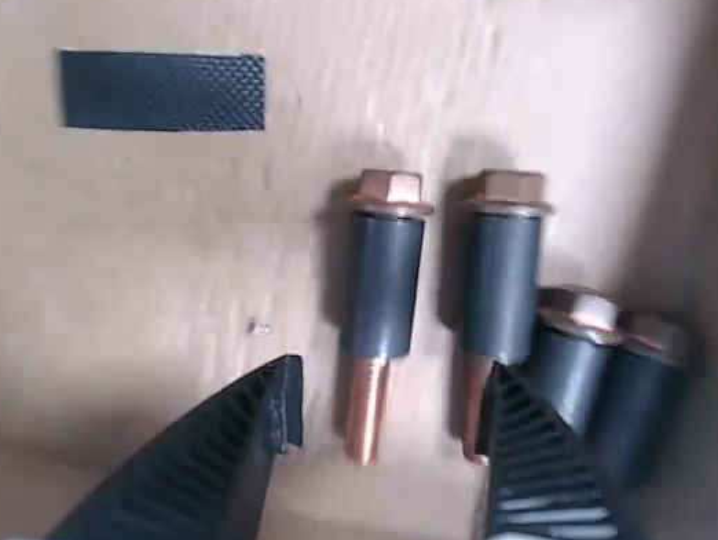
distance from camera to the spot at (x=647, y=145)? About 0.156 m.
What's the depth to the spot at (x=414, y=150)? About 0.157 m.
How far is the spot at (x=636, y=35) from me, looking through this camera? About 0.152 m.
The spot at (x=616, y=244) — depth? About 0.160 m.
